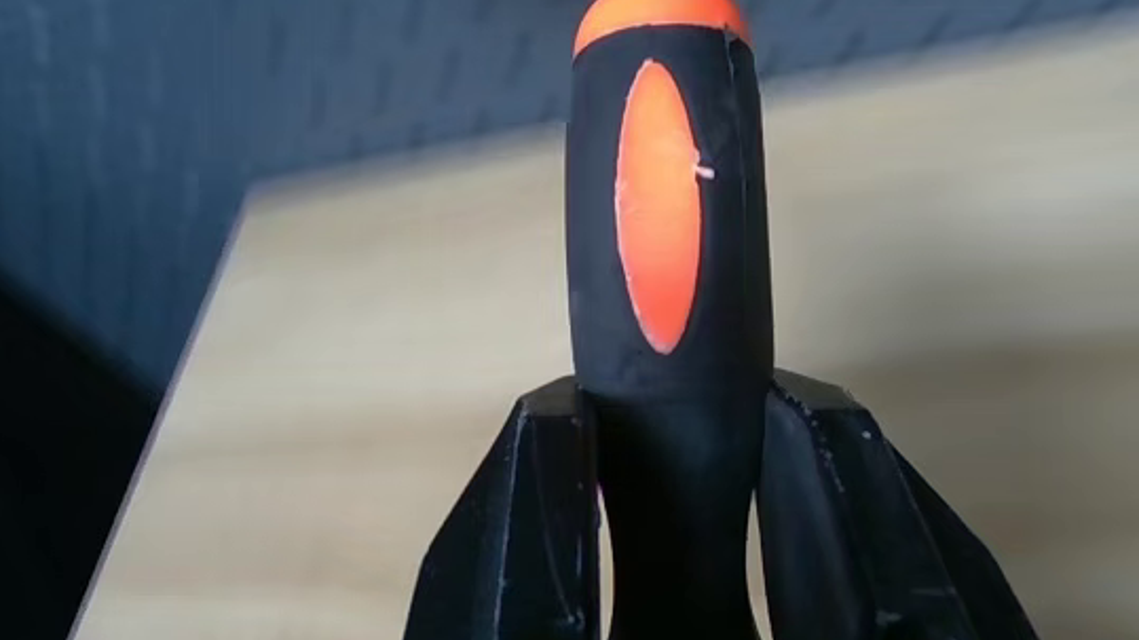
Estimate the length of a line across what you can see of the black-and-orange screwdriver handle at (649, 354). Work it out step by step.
Real size ~ 2.2 cm
Edge pixels: (574, 358), (773, 348)
Size in the image = sqrt((773 - 574)**2 + (358 - 348)**2) = 199 px
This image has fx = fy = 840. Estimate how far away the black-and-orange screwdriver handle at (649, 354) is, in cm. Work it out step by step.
Depth = focal length * real size / size in the image = 840 * 2.2 / 199 = 9.3 cm
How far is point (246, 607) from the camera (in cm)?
22.3
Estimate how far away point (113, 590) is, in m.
0.243
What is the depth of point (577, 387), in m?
0.098
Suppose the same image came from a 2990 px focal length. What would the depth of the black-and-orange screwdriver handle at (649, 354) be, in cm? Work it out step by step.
Depth = focal length * real size / size in the image = 2990 * 2.2 / 199 = 33.1 cm
